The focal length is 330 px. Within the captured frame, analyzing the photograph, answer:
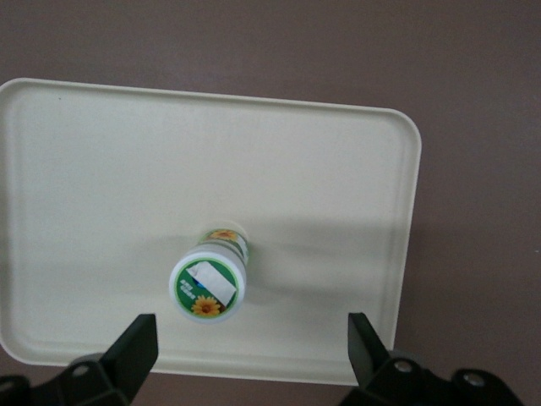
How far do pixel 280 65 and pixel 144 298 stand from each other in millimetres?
254

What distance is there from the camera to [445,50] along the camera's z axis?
291 mm

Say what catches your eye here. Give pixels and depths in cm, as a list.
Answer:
- green-and-yellow label (209, 284): 22.6 cm
- tray (321, 168): 30.2 cm

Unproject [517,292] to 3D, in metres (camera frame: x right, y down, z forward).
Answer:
(0.245, 0.089, 0.325)

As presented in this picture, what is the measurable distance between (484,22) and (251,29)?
209 mm

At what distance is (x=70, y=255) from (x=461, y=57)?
0.41 meters

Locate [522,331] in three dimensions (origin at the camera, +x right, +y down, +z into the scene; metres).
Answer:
(0.254, 0.131, 0.331)

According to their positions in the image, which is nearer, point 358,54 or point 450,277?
point 358,54

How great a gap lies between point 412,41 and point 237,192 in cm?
20.9

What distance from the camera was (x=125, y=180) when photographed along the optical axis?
0.986 ft

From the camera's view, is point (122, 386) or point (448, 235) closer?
point (122, 386)

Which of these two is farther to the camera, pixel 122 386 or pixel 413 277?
pixel 413 277

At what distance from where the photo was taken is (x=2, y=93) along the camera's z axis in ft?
0.93

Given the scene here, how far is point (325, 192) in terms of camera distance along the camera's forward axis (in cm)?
30.5

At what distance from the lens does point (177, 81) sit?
0.29m

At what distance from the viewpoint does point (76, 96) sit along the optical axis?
0.950 feet

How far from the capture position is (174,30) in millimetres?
285

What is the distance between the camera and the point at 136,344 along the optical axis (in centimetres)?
11.9
